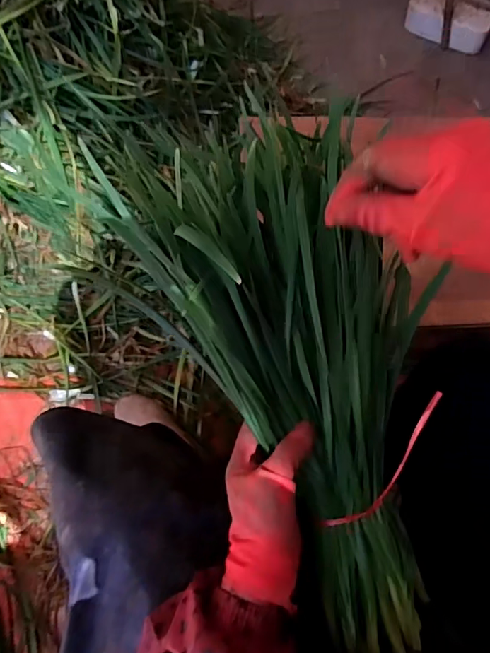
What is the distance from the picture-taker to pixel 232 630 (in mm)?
333

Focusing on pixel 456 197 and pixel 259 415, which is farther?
pixel 259 415

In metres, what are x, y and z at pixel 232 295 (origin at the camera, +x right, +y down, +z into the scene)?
(-0.007, -0.024, 0.377)

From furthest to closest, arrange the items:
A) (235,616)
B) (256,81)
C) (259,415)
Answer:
1. (256,81)
2. (259,415)
3. (235,616)

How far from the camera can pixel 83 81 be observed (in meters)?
0.788

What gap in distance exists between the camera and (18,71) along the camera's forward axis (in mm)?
761

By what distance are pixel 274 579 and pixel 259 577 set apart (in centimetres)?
1.2

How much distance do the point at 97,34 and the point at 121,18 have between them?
46mm

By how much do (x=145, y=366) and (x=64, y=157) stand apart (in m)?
0.376

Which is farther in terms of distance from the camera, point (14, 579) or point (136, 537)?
point (14, 579)

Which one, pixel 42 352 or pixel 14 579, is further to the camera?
pixel 42 352

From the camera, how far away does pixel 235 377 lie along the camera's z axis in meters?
0.384

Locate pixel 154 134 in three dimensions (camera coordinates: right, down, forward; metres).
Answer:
(-0.153, -0.334, 0.862)

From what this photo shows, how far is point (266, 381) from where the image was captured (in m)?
0.394

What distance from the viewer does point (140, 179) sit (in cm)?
88.2

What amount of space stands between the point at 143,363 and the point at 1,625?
44.1 cm

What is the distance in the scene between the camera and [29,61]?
0.757 meters

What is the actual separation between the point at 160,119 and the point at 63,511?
0.675 m

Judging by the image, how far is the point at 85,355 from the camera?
89.9 centimetres

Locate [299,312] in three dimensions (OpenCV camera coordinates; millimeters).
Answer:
(47, -11, 392)

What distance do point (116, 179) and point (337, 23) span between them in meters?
0.787

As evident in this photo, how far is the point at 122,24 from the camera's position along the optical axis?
791 millimetres

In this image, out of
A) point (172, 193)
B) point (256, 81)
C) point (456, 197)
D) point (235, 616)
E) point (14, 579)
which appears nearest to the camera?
point (456, 197)
